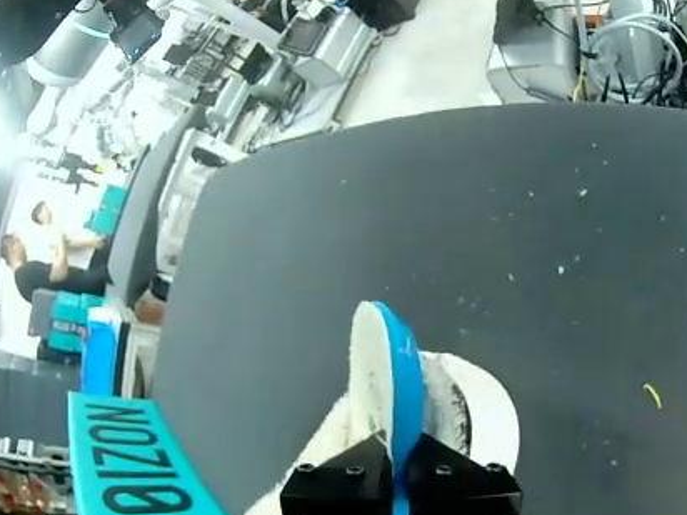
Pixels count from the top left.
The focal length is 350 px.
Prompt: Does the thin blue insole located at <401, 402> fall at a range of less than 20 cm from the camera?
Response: Yes.

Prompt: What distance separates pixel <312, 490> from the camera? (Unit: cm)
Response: 7.0 cm.

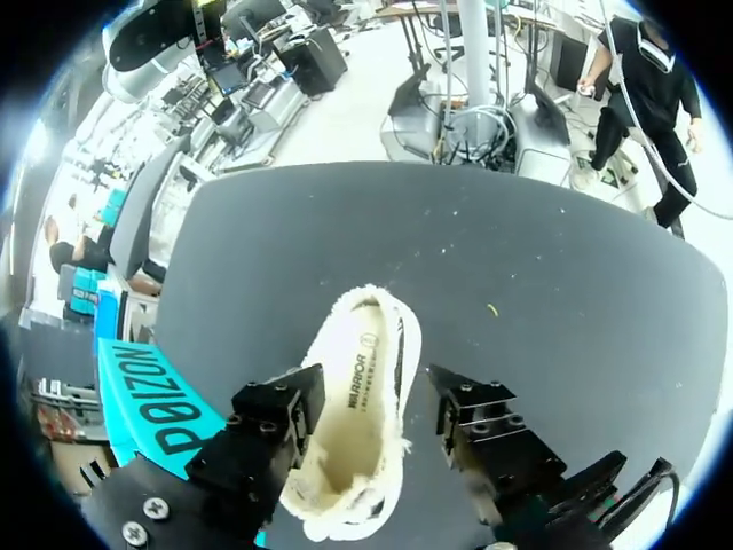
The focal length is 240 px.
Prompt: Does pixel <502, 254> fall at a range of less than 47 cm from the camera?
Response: Yes.

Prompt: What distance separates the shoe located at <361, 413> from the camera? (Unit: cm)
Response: 19.2 cm.

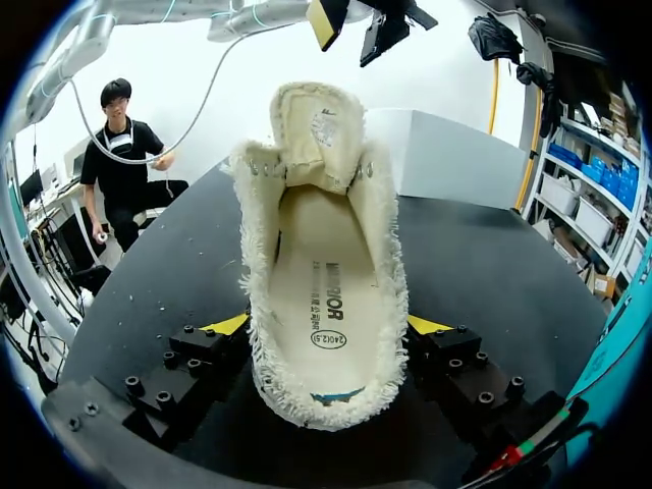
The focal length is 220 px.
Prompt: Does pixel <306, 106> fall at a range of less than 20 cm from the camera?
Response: Yes.

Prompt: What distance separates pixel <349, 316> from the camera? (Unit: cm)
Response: 10.6 cm.

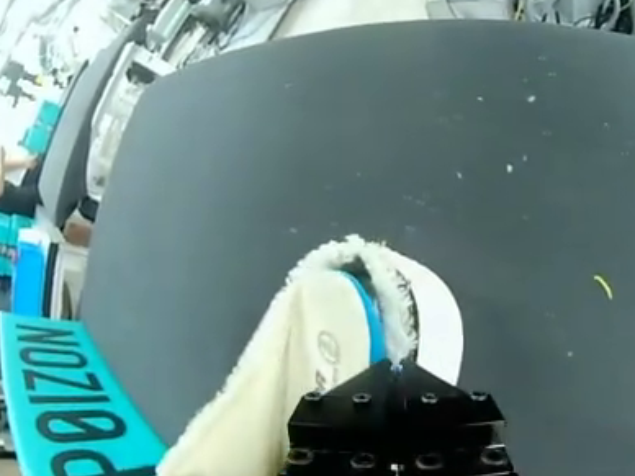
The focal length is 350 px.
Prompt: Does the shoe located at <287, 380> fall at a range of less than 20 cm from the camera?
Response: Yes.

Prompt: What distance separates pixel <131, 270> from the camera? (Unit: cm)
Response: 35.2 cm.

